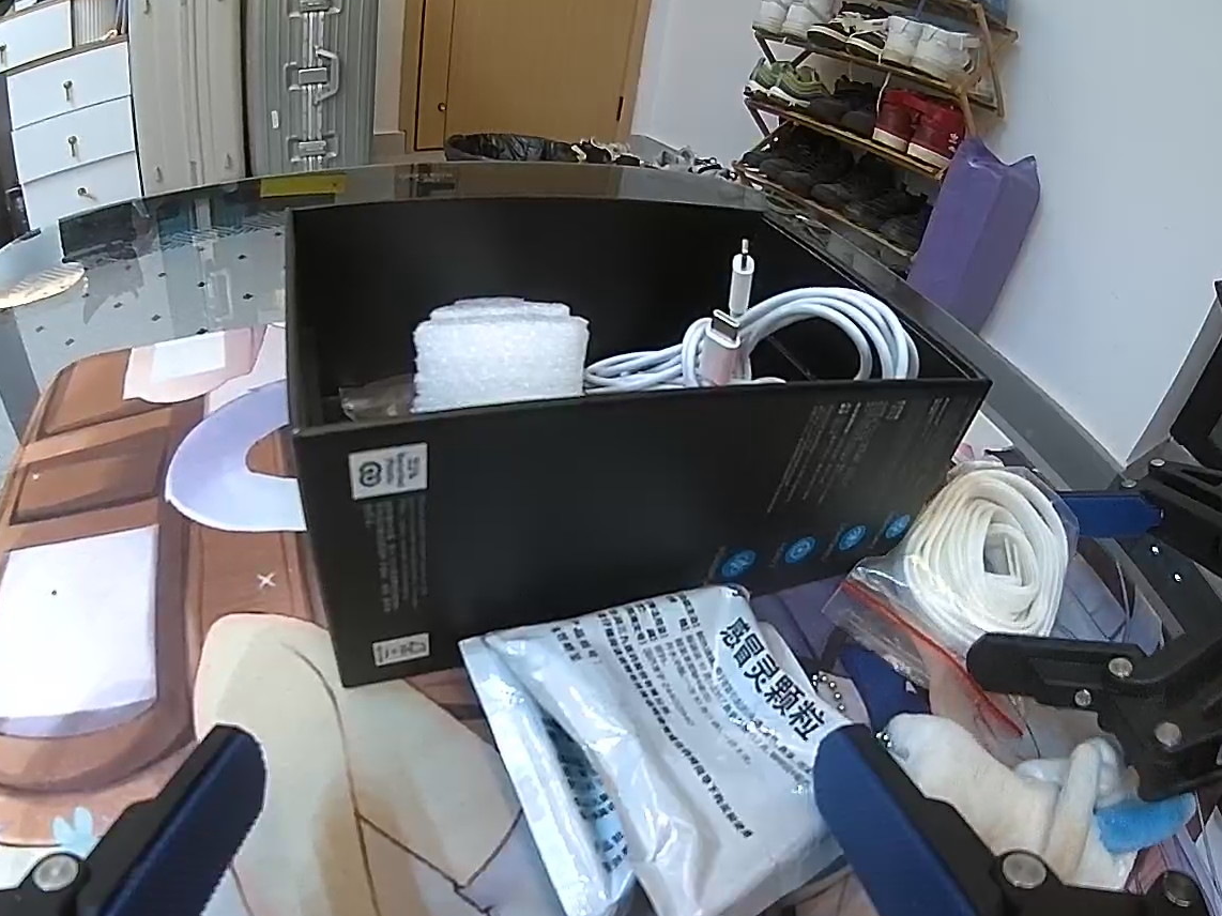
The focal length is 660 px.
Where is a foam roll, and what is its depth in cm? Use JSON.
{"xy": [483, 351], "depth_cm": 13.4}
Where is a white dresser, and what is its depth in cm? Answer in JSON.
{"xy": [73, 120], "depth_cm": 109.3}
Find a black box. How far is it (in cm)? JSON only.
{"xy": [447, 525], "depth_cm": 12.0}
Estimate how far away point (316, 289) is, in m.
0.19
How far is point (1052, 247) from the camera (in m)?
1.06
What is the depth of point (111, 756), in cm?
12.4
